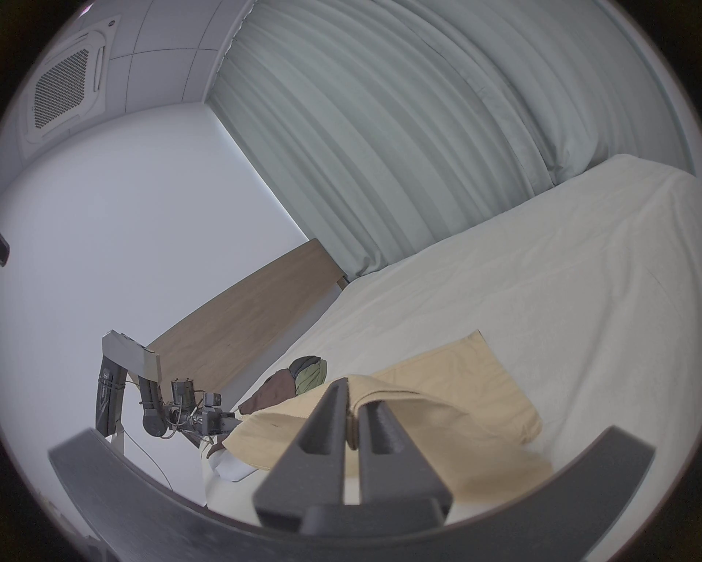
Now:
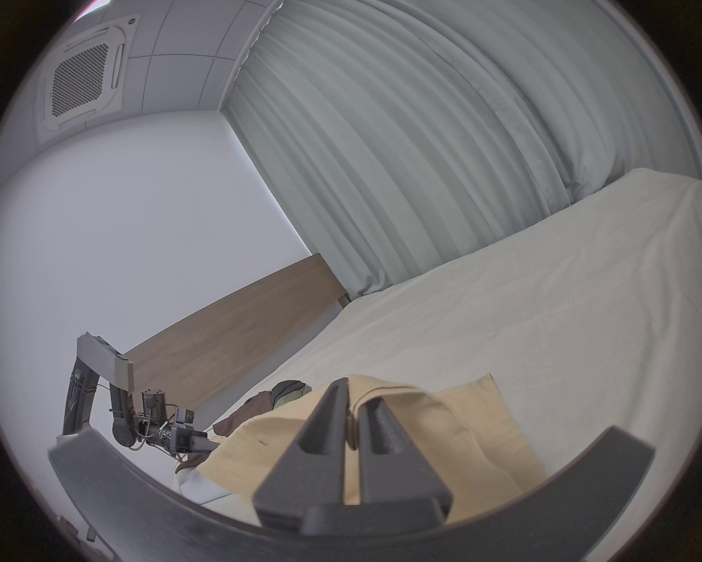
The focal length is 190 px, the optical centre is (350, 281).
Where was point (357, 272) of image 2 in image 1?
[354, 254]
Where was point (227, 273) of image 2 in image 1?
[230, 264]
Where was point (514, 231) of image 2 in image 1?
[500, 211]
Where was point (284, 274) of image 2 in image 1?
[285, 261]
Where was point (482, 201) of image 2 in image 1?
[470, 184]
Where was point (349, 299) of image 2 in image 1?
[347, 280]
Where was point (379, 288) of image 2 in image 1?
[376, 268]
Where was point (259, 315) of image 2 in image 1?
[265, 302]
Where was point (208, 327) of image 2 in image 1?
[218, 317]
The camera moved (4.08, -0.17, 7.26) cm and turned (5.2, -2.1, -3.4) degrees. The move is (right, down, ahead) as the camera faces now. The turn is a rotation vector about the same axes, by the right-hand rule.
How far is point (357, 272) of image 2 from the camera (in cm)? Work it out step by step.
In image 1: (354, 254)
Lens distortion: small
Corrected for the turn = (354, 254) rotated by (-5.2, 2.1, 3.4) degrees = (362, 272)
Disparity in x = 362 − 357 = 5 px, too small to triangulate
Depth ≈ 134.5 cm
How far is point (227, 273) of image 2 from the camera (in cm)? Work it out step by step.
In image 1: (230, 264)
Lens distortion: too large to triangulate
Depth ≈ 106.4 cm
